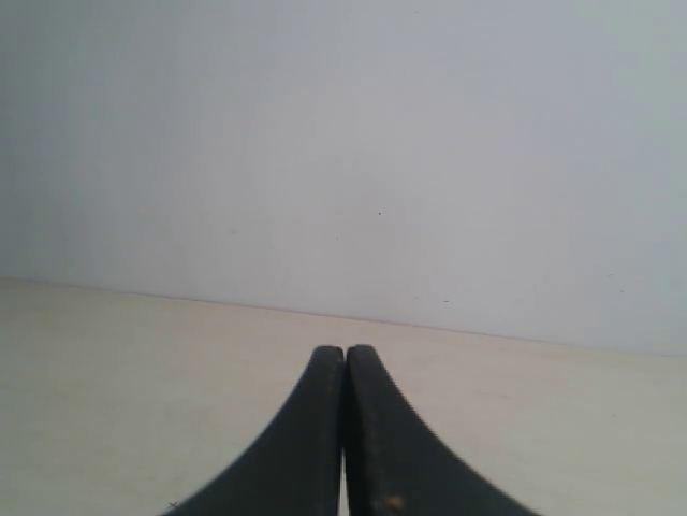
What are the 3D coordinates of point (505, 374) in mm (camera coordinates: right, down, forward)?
(181, 154, 591)

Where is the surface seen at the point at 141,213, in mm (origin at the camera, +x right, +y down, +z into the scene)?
(-307, -35, 813)

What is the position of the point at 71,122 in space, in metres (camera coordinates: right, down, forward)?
(-0.407, -0.171, 0.802)

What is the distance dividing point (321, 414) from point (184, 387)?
54.8cm

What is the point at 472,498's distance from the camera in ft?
0.209

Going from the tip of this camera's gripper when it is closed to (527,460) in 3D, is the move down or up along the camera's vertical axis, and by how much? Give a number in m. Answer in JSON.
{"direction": "down", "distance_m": 0.162}

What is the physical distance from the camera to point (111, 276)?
873 millimetres

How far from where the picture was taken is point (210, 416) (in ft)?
1.762

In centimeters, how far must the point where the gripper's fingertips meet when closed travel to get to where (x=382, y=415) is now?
3.5

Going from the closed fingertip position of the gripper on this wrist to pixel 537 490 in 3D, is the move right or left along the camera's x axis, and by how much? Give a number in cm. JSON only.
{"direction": "right", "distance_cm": 15.7}

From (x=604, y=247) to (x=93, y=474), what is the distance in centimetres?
56.8

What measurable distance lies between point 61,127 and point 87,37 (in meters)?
0.147

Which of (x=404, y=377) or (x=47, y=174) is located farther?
(x=47, y=174)

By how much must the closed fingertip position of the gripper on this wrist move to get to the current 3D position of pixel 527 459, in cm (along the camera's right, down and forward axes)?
(16.0, 16.1, 34.7)

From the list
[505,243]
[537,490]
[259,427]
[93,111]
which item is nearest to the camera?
[537,490]

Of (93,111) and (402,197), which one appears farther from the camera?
(93,111)

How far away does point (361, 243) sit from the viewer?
705mm

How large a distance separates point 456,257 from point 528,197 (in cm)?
11.4

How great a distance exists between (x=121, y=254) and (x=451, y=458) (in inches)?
33.76

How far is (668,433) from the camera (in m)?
0.493

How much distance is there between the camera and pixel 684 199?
56.7 cm

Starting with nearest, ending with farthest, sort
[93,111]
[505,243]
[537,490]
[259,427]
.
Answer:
[537,490], [259,427], [505,243], [93,111]

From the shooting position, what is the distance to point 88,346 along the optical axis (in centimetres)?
68.6

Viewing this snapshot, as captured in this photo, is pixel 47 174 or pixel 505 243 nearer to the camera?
pixel 505 243

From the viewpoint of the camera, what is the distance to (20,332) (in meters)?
0.728

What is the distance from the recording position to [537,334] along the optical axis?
665mm

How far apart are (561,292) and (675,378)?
0.469ft
